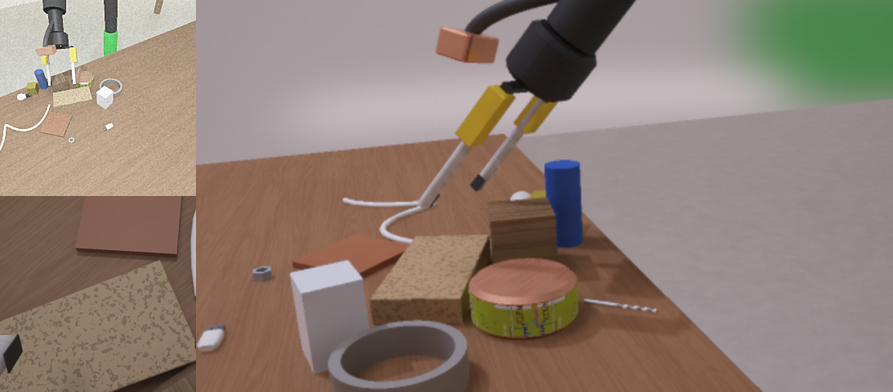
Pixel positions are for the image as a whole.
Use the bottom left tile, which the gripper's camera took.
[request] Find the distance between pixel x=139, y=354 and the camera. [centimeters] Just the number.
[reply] 16.2
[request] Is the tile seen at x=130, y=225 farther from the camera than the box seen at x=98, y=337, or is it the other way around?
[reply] tile
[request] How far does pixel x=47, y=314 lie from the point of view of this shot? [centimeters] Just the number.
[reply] 18.6
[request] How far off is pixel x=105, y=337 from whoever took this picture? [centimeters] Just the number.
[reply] 17.1
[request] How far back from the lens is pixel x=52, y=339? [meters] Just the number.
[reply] 0.180
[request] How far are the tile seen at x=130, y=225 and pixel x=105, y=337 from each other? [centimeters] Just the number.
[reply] 9.7
